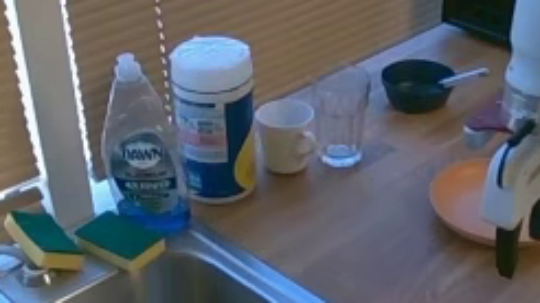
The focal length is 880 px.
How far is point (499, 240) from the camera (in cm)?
94.0
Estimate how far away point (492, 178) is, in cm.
86.0
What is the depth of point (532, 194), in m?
0.897
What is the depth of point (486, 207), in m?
0.875
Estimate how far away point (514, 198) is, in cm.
85.5
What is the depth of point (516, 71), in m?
0.865
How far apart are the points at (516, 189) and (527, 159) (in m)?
0.032
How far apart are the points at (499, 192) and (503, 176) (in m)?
0.018
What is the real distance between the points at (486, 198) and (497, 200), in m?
0.012
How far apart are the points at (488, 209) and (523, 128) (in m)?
0.087
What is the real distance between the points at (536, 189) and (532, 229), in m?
0.134
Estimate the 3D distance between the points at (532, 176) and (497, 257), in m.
0.119
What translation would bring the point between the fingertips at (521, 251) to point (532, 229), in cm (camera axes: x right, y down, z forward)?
2.0, -2.2, 2.7
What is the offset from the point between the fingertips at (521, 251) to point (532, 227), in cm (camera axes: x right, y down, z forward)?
2.0, -2.5, 2.5
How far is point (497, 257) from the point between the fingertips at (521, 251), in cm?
5.5
